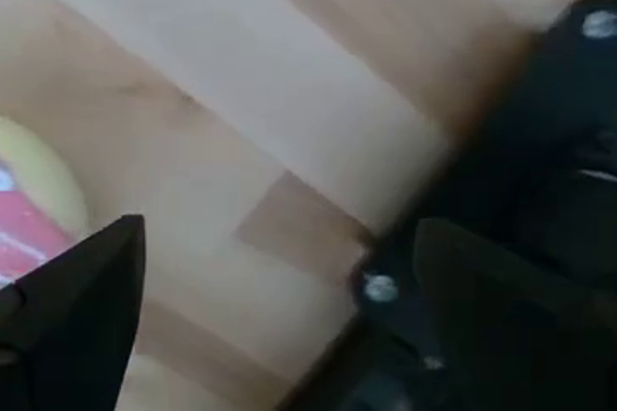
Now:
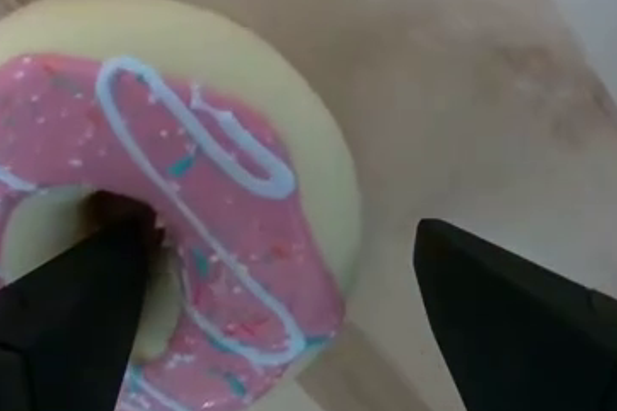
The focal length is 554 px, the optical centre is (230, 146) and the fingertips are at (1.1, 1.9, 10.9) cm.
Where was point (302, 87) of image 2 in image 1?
[14, 129]
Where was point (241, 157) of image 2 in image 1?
out of view
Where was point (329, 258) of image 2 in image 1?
[50, 212]
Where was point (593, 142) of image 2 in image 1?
[192, 125]
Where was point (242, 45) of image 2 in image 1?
out of view
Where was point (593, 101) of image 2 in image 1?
[183, 102]
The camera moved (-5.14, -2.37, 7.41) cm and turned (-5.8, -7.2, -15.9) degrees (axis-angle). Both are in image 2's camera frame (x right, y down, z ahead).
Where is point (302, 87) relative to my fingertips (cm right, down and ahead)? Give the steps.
Match in image 1: (14, 129)
Lens distortion: small
Without the rotation = (14, 129) rotated by (5.8, 7.2, 15.9) degrees = (108, 27)
Shift in x = 108 - 302 = -194 px
Pixels from centre = 108 - 230 = -122 px
Depth = (focal length × move right - pixels from centre × move ahead) / shift = (554 × (-5.14) - (-122) × 7.41) / (-194) = (-2847.56 - (-904.02)) / (-194) = -1943.54 / (-194) = 10.0 cm
Right of the camera = (x - centre x) × depth / focal length = (302 - 230) × 10.0 / 554 = 1.3 cm
Down from the camera = (y - centre y) × depth / focal length = (87 - 146) × 10.0 / 554 = -1.1 cm
From the fingertips = (right, down, depth) - fingertips = (1.3, -1.1, 10.0) - (1.1, 1.9, 10.9) = (0.2, -3.0, -0.9) cm
Between the fingers? no
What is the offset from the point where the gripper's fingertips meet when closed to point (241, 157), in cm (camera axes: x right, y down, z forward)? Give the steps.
Match in image 1: out of view, so can't triangulate
Depth ≈ 8.2 cm
Right of the camera = (x - centre x) × depth / focal length = (241 - 230) × 8.2 / 554 = 0.2 cm
Down from the camera = (y - centre y) × depth / focal length = (157 - 146) × 8.2 / 554 = 0.2 cm
From the fingertips = (right, down, depth) - fingertips = (0.2, 0.2, 8.2) - (1.1, 1.9, 10.9) = (-0.9, -1.7, -2.7) cm
Between the fingers? no
